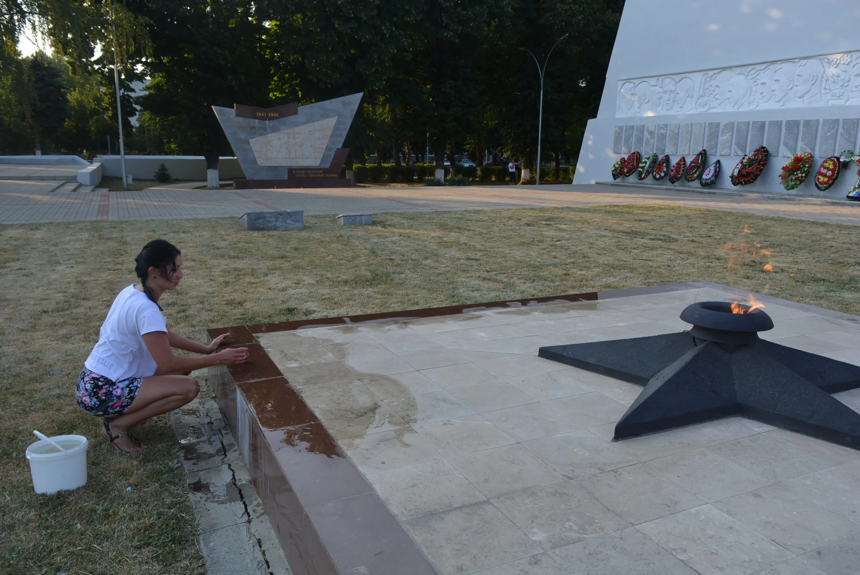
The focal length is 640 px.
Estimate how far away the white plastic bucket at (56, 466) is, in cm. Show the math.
Opposite edges: (38, 431), (38, 493)
Actual size ≈ 27.3 cm
Apparent size = 493 − 431 = 62 px
Distance from the camera = focal length × actual size / apparent size = 640 × 27.3 / 62 = 281.8 cm
